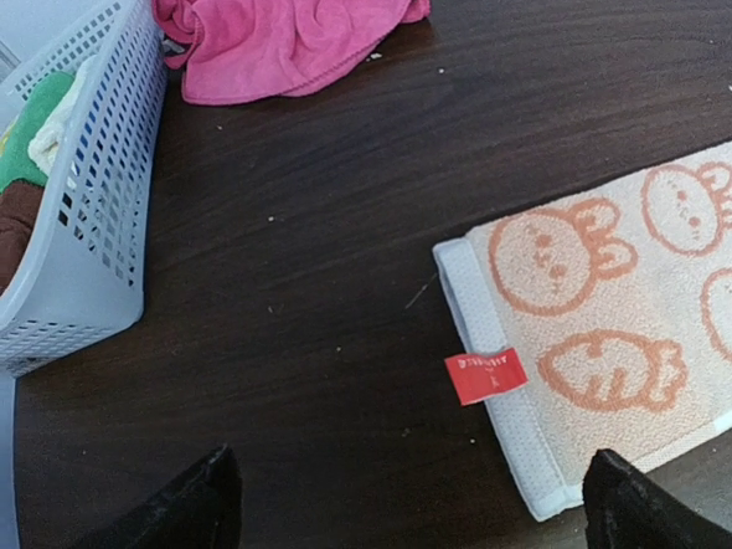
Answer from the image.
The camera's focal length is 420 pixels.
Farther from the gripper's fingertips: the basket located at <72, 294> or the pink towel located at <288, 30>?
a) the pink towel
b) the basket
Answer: a
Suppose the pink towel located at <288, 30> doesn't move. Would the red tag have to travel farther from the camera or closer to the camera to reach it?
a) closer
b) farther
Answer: b
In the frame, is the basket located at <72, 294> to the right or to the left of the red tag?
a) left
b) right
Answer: a
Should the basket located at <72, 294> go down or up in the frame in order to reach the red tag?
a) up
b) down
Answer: b
